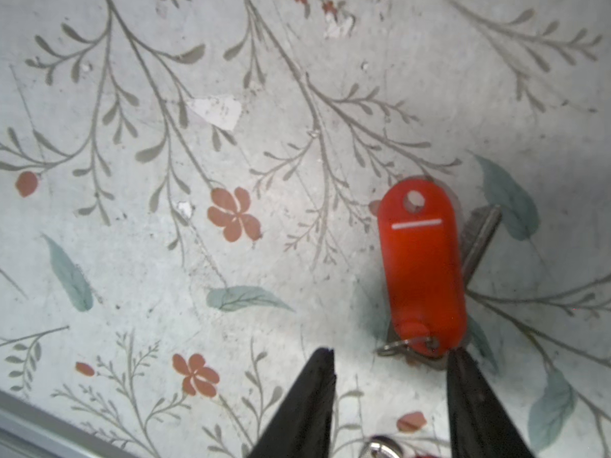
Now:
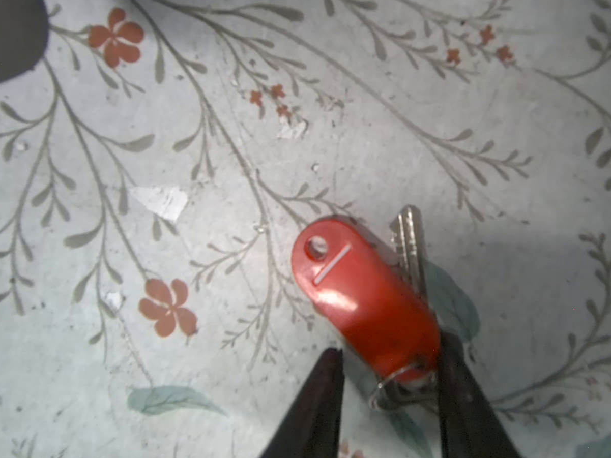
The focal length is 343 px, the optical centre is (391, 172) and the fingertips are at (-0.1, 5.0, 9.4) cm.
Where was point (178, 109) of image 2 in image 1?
[224, 15]
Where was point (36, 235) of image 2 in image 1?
[111, 152]
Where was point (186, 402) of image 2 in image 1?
[258, 300]
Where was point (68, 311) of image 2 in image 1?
[147, 221]
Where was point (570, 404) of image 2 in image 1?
out of view
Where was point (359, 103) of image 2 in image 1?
out of view
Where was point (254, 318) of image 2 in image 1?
[313, 222]
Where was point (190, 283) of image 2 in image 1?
[251, 191]
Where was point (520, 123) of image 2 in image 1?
out of view
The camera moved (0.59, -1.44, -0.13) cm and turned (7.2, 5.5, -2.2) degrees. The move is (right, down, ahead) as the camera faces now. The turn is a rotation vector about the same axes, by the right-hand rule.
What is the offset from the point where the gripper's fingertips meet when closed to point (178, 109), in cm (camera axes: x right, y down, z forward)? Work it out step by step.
In image 1: (224, 15)
Lens distortion: small, but non-square pixels can throw off triangulation
Depth: about 9.7 cm
Right of the camera = (x - centre x) * depth / focal length = (178 - 391) * 9.7 / 343 = -6.0 cm
Down from the camera = (y - centre y) * depth / focal length = (109 - 172) * 9.7 / 343 = -1.8 cm
Offset = (right, down, depth) - fingertips = (-6.0, -1.8, 9.7) - (-0.1, 5.0, 9.4) = (-5.9, -6.8, 0.3) cm
Would closing now pinch that exact spot? no
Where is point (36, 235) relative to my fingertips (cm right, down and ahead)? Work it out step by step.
In image 1: (111, 152)
Lens distortion: small, but non-square pixels can throw off triangulation
Depth: about 10.3 cm
Right of the camera = (x - centre x) * depth / focal length = (36 - 391) * 10.3 / 343 = -10.7 cm
Down from the camera = (y - centre y) * depth / focal length = (235 - 172) * 10.3 / 343 = 1.9 cm
Offset = (right, down, depth) - fingertips = (-10.7, 1.9, 10.3) - (-0.1, 5.0, 9.4) = (-10.6, -3.1, 0.9) cm
Would closing now pinch that exact spot? no
